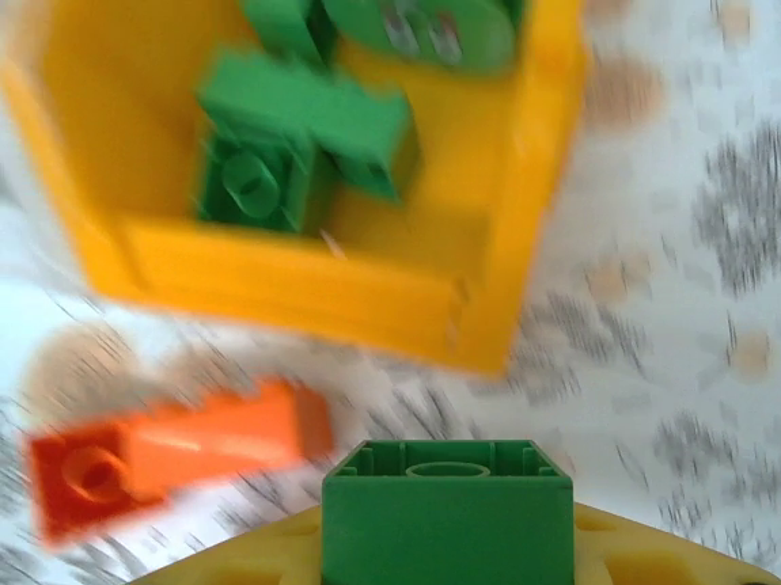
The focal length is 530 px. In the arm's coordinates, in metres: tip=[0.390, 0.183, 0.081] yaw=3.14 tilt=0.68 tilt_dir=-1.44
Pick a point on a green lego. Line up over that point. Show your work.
Green lego: pixel (446, 536)
Going straight down, the gripper lands at: (445, 527)
Gap right in the picture ≈ 0.004 m
Gap up in the picture ≈ 0.004 m
Picture right, in the arm's axes = (cos(yaw), sin(yaw)) = (cos(3.14), sin(3.14)) = (-1.000, 0.002)
Picture up, in the arm's axes = (-sin(yaw), cos(yaw)) = (-0.002, -1.000)
Move = gap right × picture right + gap up × picture up = 0.004 × (-1.000, 0.002) + 0.004 × (-0.002, -1.000) = (-0.004, -0.004) m
Goal = tip + move = (0.390, 0.183) + (-0.004, -0.004) = (0.386, 0.179) m
Distance to move = √((-0.004)² + (-0.004)²) = 0.006 m
Lined up already (within 0.02 m)? 0.006 < 0.02, so yes
